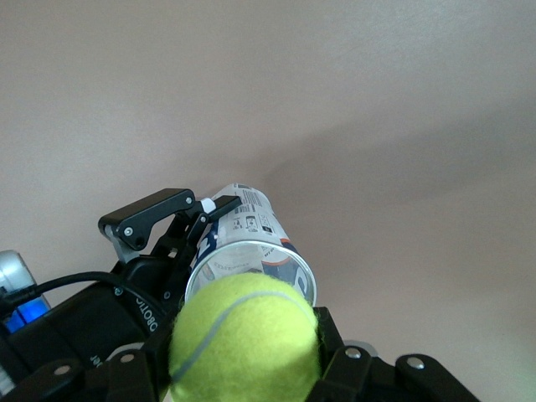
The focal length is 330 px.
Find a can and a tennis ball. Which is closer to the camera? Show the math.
Can: at (246, 240), depth ≈ 17.7 cm
Tennis ball: at (244, 343), depth ≈ 11.7 cm
Depths: 11.7 < 17.7
Answer: tennis ball
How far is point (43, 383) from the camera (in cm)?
9.7
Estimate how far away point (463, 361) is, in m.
0.486
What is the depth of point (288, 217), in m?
0.440
